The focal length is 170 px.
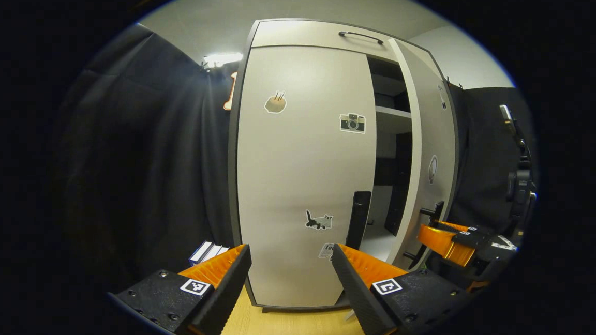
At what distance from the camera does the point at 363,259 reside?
0.104 meters

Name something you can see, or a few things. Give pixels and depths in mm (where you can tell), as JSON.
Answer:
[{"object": "shelf", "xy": [393, 112], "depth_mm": 315}, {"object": "shoe cabinet", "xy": [313, 33]}]

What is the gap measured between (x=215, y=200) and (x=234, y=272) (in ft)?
2.850

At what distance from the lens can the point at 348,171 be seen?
0.281 m

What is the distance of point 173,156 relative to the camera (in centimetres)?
64.8

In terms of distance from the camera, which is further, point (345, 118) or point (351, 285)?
point (345, 118)

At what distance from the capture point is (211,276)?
0.073m

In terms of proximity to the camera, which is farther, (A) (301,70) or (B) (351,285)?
(A) (301,70)

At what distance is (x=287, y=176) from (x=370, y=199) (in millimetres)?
147

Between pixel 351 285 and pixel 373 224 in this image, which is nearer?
pixel 351 285

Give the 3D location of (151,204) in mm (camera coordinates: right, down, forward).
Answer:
(-668, 185, 513)

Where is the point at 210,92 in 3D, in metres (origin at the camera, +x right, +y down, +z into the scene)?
(-0.527, -0.534, 0.817)

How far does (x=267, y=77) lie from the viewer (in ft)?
0.873

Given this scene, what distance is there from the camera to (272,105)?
0.886ft

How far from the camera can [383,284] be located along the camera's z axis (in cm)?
5.9

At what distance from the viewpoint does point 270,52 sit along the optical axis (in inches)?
10.35

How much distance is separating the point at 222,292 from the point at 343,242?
28.8cm

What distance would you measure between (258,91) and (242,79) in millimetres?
47
